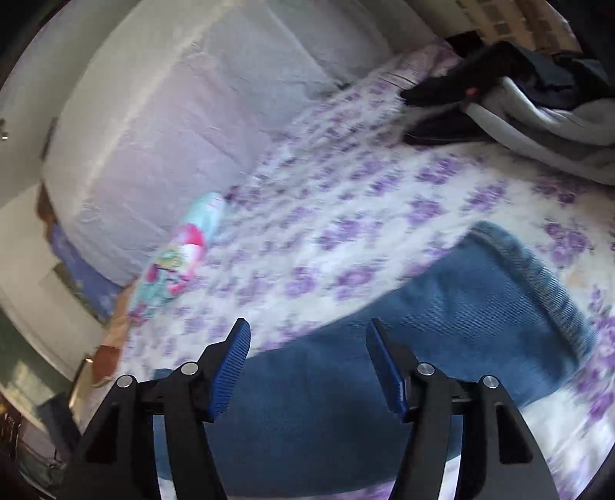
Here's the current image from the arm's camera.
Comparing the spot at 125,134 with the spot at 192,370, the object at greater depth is the spot at 125,134.
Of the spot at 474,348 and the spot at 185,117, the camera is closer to the spot at 474,348.
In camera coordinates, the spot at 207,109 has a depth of 64.6 cm.
